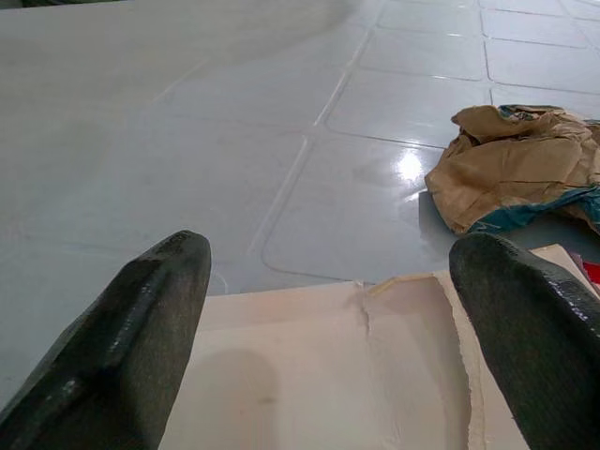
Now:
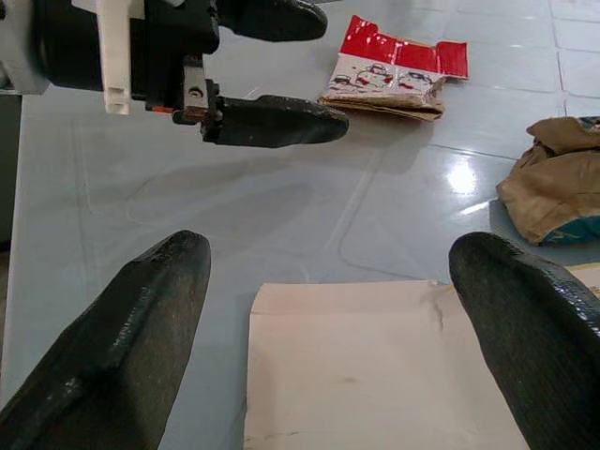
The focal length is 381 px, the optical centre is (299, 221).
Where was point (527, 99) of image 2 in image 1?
[455, 87]
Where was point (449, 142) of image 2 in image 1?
[379, 132]
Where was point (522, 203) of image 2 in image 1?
[448, 194]
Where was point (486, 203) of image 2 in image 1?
[415, 195]
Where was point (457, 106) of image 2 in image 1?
[388, 95]
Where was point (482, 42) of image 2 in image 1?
[413, 30]
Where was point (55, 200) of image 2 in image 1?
out of view
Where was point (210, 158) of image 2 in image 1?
[122, 159]
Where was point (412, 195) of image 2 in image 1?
[340, 190]
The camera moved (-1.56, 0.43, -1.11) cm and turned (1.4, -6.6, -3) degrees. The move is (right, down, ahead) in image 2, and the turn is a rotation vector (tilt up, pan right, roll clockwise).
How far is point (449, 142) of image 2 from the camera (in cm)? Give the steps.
Match in image 1: (379, 132)
Lens distortion: small
Corrected for the turn = (379, 132) rotated by (-1.4, 6.6, 3) degrees = (430, 145)
Parallax in x = 430 - 449 = -19 px
Pixels from centre = 430 - 299 = 131 px
Depth = (focal length · move right - pixels from centre · move ahead) / parallax = (381 · (-1.56) - 131 · (-1.11)) / (-19) = (-594.36 - (-145.41)) / (-19) = -448.95 / (-19) = 23.6 cm
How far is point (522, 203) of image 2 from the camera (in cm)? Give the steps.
Match in image 1: (448, 194)
Lens distortion: small
Corrected for the turn = (448, 194) rotated by (-1.4, 6.6, 3) degrees = (502, 212)
Parallax in x = 502 - 522 = -20 px
Pixels from centre = 502 - 299 = 203 px
Depth = (focal length · move right - pixels from centre · move ahead) / parallax = (381 · (-1.56) - 203 · (-1.11)) / (-20) = (-594.36 - (-225.33)) / (-20) = -369.03 / (-20) = 18.5 cm
